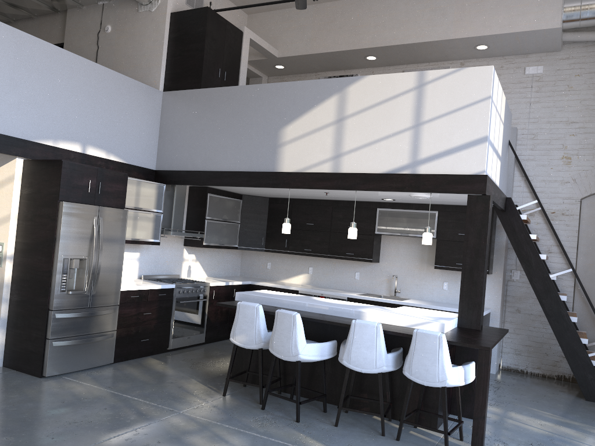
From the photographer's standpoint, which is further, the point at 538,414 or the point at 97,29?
the point at 97,29

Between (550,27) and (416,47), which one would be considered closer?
(550,27)

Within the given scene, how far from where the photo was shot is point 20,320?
531 centimetres

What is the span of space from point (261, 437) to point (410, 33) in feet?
19.7

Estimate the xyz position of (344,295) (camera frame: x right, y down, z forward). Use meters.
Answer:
(0.69, 0.94, 7.49)

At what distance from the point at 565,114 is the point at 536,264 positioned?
236 cm

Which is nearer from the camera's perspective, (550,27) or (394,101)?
(394,101)

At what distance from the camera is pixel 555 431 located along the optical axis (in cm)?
486

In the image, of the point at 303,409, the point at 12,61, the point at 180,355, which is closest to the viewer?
the point at 303,409

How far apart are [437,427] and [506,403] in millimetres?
1522

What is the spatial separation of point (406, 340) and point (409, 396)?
629mm

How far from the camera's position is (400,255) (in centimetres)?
783

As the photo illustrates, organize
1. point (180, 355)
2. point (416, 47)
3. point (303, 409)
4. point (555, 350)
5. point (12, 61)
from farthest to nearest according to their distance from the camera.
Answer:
point (416, 47), point (555, 350), point (180, 355), point (12, 61), point (303, 409)

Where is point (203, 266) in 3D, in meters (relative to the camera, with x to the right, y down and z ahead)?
(-1.51, 0.57, 8.24)

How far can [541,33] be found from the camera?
22.4ft

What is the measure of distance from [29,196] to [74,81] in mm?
1491

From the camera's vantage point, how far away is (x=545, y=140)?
7.35 meters

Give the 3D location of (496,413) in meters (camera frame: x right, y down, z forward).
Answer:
(2.03, 1.87, 5.26)

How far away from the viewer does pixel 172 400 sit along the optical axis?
4.77 m

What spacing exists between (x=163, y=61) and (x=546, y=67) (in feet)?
17.9

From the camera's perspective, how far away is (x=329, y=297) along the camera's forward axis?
7576 millimetres

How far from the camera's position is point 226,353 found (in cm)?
693

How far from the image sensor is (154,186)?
668cm
